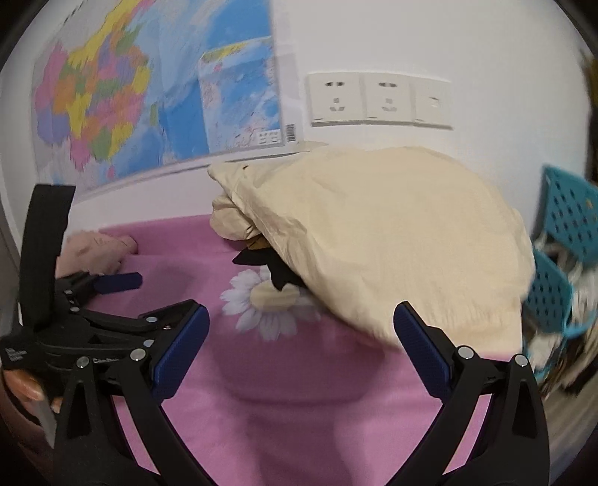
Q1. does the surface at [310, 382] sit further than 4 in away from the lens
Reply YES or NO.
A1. YES

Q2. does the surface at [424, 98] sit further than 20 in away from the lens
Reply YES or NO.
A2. NO

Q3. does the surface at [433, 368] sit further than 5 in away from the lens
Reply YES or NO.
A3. NO

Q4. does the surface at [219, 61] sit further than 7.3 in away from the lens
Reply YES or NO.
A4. YES

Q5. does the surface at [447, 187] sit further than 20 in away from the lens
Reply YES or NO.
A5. NO

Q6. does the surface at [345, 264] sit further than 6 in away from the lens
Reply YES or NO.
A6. YES

